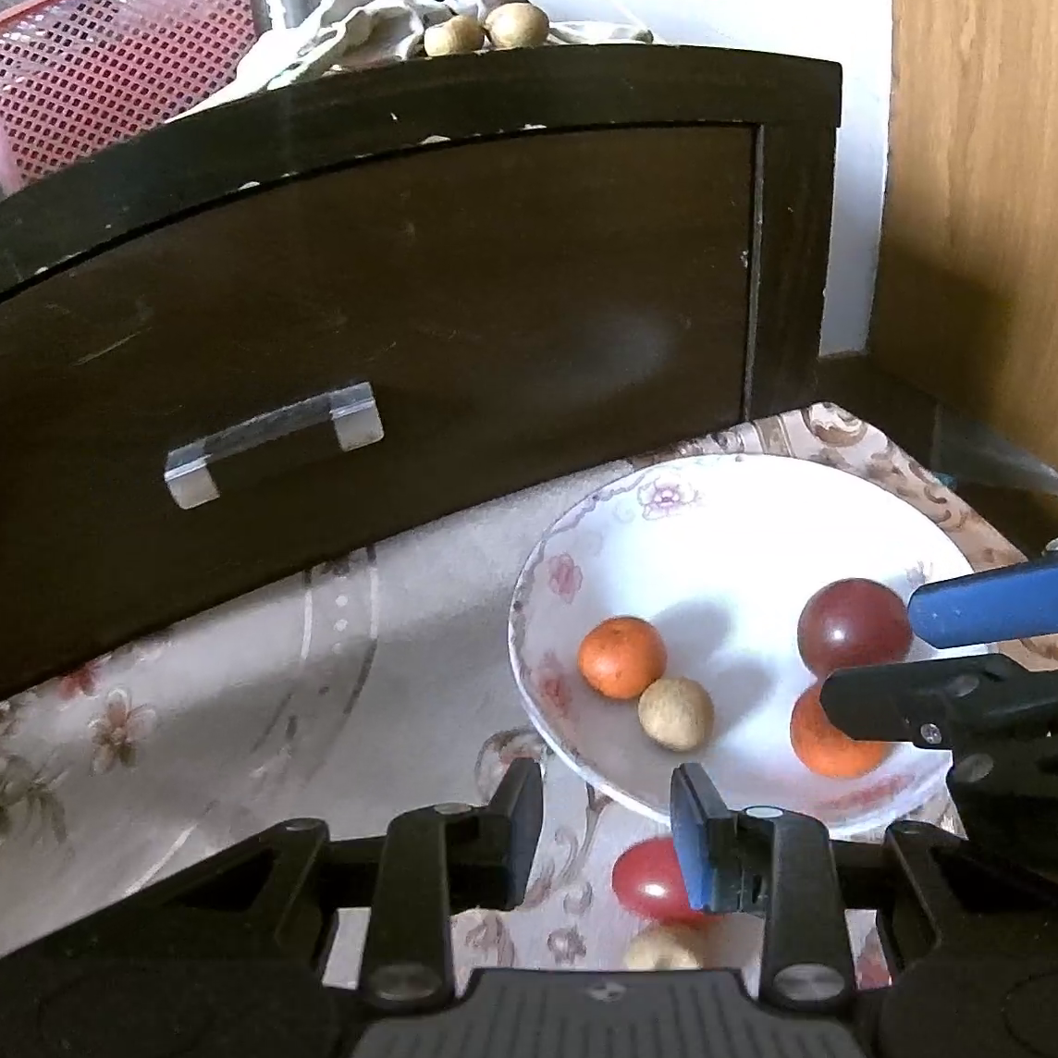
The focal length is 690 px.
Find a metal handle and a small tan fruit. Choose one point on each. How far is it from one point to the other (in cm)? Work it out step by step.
Metal handle: pixel (276, 443), depth ≈ 22.6 cm
Small tan fruit: pixel (676, 713), depth ≈ 21.3 cm
Difference in the image plane ≈ 17.0 cm
Depth difference = 22.6 - 21.3 = 1.3 cm
Distance = sqrt(difference in the image plane^2 + depth difference^2) = sqrt(17.0^2 + 1.3^2) = 17.0 cm
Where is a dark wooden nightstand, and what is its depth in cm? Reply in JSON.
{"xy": [415, 281], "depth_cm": 22.6}
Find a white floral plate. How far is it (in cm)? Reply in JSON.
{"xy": [693, 531], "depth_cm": 28.7}
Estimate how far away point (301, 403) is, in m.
0.235
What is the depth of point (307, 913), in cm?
7.3
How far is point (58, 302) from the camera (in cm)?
16.4
